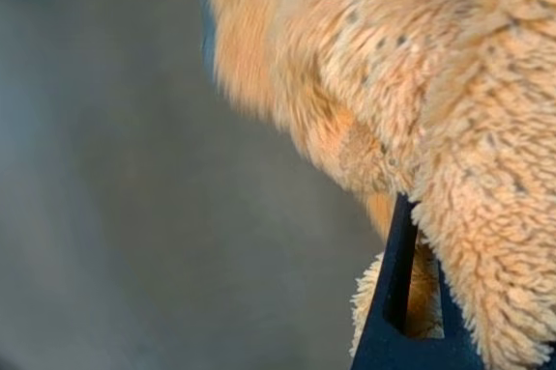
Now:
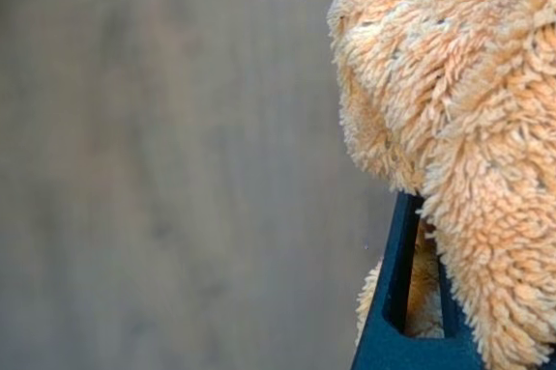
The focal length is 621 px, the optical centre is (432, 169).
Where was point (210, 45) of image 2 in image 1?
out of view
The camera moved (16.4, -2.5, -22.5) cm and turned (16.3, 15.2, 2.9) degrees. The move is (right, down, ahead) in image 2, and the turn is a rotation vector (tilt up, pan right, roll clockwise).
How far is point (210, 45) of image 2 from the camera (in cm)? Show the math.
Same point in image 1: out of view, so can't triangulate
Depth by eye ≈ 32.6 cm
